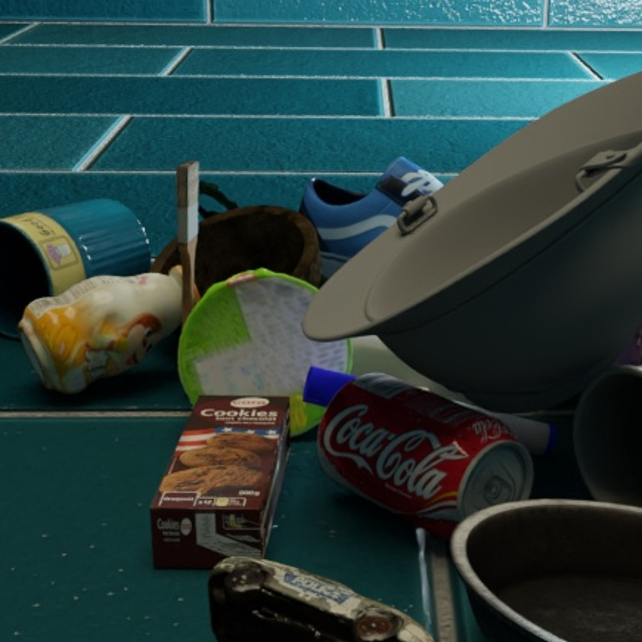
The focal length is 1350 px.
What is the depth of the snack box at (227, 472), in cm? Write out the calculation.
Opposite edges: (208, 395), (208, 570)
True size across the view ≈ 9.0 cm
Apparent size = 570 - 395 = 175 px
Distance = focal length * true size / apparent size = 1350 * 9.0 / 175 = 69.4 cm
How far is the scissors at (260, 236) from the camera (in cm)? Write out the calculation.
Opposite edges: (198, 236), (319, 236)
True size across the view ≈ 9.5 cm
Apparent size = 319 - 198 = 121 px
Distance = focal length * true size / apparent size = 1350 * 9.5 / 121 = 106.0 cm
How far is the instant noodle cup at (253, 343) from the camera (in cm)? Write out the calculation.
Opposite edges: (186, 319), (348, 371)
True size across the view ≈ 10.2 cm
Apparent size = sqrt((348 - 186)^2 + (371 - 319)^2) = 170 px
Distance = focal length * true size / apparent size = 1350 * 10.2 / 170 = 81.0 cm
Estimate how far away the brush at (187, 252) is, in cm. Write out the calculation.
Opposite edges: (186, 162), (184, 324)
True size across the view ≈ 9.9 cm
Apparent size = sqrt((186 - 184)^2 + (324 - 162)^2) = 162 px
Distance = focal length * true size / apparent size = 1350 * 9.9 / 162 = 82.5 cm
